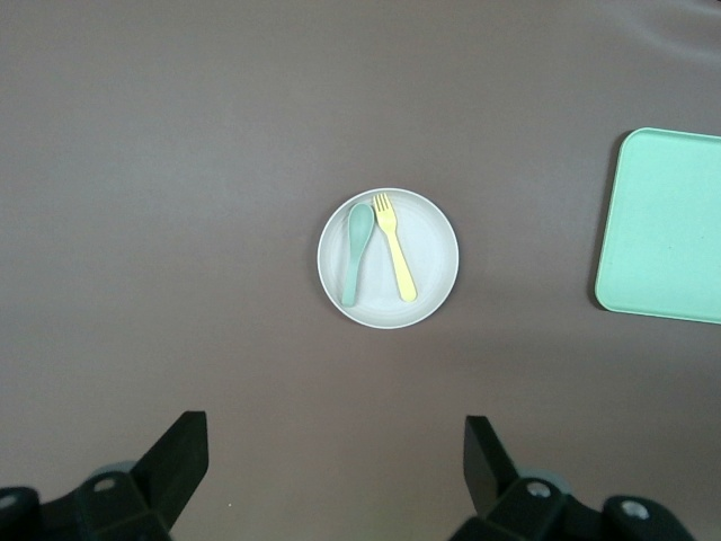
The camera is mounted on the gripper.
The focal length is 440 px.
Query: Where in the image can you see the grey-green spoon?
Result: (354, 253)
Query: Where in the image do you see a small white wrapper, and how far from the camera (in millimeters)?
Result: I can't tell, because I don't see any small white wrapper.
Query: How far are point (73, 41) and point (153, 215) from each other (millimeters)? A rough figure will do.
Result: The distance separating point (73, 41) and point (153, 215) is roughly 258 mm.
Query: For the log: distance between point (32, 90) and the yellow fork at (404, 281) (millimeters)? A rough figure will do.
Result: Going straight from point (32, 90) to the yellow fork at (404, 281) covers 586 mm.
